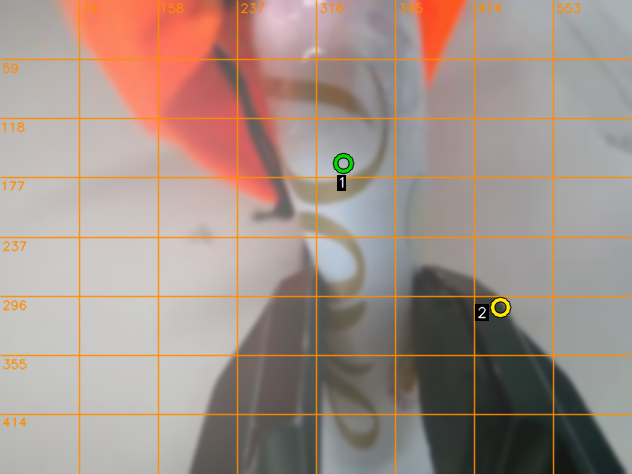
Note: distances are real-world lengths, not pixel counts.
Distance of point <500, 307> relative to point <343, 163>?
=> about 3.5 centimetres
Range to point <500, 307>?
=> about 7.0 centimetres
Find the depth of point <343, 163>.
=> about 7.3 centimetres
